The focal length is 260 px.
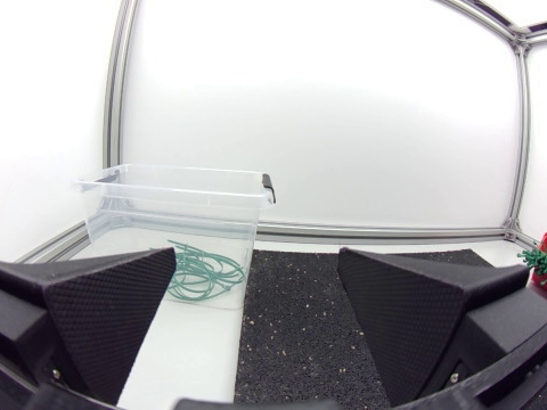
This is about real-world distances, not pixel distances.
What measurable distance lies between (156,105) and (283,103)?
315 millimetres

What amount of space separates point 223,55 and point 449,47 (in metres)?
0.670

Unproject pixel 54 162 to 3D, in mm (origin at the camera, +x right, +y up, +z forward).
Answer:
(-418, 73, 357)

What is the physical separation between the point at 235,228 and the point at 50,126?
1.326 ft

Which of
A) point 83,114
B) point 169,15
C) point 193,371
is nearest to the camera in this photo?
point 193,371

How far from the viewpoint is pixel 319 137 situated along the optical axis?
0.602 metres

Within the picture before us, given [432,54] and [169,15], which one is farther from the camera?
[432,54]

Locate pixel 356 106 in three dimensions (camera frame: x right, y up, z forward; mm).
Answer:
(208, 240, 584)

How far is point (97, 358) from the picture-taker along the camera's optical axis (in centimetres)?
4.2

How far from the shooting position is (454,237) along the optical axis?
0.653 meters

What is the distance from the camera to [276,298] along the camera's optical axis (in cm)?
36.7

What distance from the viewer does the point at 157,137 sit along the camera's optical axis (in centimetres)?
58.3

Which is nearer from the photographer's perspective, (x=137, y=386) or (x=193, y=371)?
(x=137, y=386)

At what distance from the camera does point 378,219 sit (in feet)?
2.189

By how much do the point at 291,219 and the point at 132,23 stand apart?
2.208 ft

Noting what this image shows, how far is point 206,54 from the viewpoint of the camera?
1.745 ft

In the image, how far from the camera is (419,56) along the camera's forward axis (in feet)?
1.792

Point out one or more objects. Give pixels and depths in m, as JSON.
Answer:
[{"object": "bin", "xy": [174, 211], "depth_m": 0.286}]
